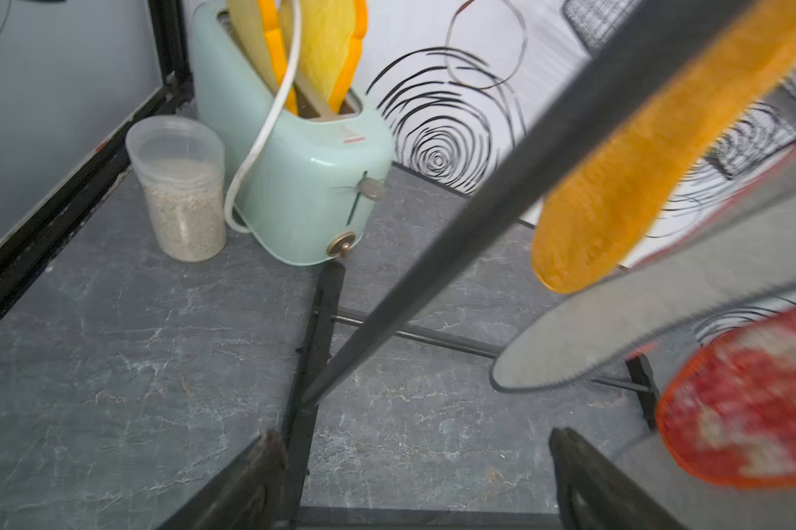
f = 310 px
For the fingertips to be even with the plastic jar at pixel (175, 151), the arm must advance 206 millimeters.
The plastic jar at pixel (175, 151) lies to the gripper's left.
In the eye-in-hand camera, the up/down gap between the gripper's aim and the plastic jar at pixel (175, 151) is 51 millimeters up.
